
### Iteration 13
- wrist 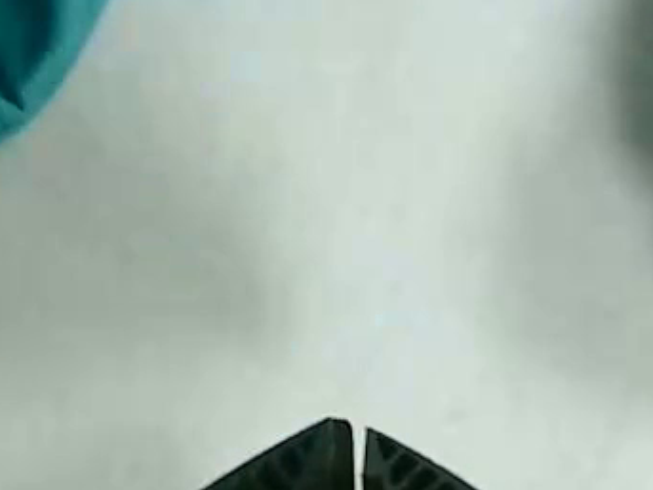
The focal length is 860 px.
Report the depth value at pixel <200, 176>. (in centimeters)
15
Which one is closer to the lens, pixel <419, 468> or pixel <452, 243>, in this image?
pixel <419, 468>

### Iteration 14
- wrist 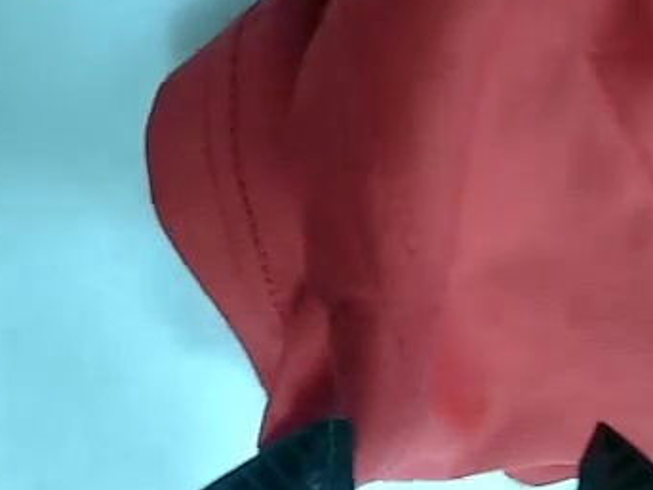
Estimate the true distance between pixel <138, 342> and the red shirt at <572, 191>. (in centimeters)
10
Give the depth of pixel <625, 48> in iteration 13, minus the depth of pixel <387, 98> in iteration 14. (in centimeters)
3
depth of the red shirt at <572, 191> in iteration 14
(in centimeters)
16
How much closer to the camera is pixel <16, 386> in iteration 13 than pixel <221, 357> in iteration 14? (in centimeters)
4
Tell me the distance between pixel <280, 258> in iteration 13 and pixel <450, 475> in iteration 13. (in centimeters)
5
